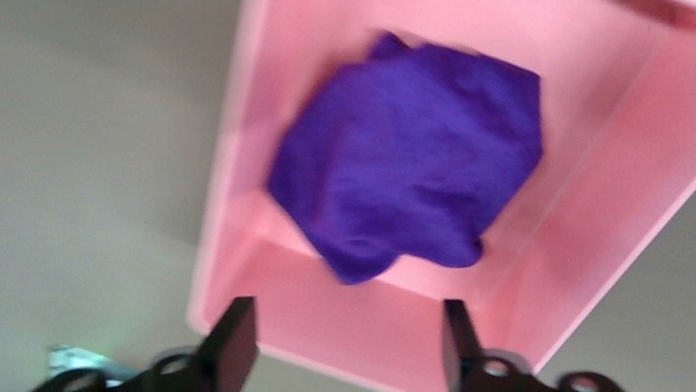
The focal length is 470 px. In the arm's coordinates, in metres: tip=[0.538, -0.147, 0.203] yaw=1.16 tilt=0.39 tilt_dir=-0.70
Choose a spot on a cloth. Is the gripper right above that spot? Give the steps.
Cloth: at (410, 155)
Going straight down, the gripper lands at: (395, 117)
Offset right in the picture ≈ 0.010 m
Offset up in the picture ≈ -0.031 m
Picture right, in the arm's axes = (cos(yaw), sin(yaw)) = (cos(1.16), sin(1.16)) = (0.399, 0.917)
Picture up, in the arm's axes = (-sin(yaw), cos(yaw)) = (-0.917, 0.399)
Move = offset right · picture right + offset up · picture up = 0.010 · (0.399, 0.917) + (-0.031) · (-0.917, 0.399) = (0.032, -0.003) m
Target = tip + move = (0.538, -0.147) + (0.032, -0.003) = (0.570, -0.150) m
Distance to move = √(0.032² + (-0.003)²) = 0.032 m
Lined up (within 0.02 m)? 0.032 ≥ 0.02, so no
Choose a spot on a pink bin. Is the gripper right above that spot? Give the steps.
Pink bin: at (673, 98)
Going straight down, the gripper lands at: (395, 117)
Offset right in the picture ≈ 0.167 m
Offset up in the picture ≈ 0.025 m
Picture right, in the arm's axes = (cos(yaw), sin(yaw)) = (cos(1.16), sin(1.16)) = (0.399, 0.917)
Picture up, in the arm's axes = (-sin(yaw), cos(yaw)) = (-0.917, 0.399)
Move = offset right · picture right + offset up · picture up = 0.167 · (0.399, 0.917) + 0.025 · (-0.917, 0.399) = (0.044, 0.163) m
Target = tip + move = (0.538, -0.147) + (0.044, 0.163) = (0.582, 0.016) m
Distance to move = √(0.044² + 0.163²) = 0.169 m
Lined up (within 0.02 m)? 0.169 ≥ 0.02, so no
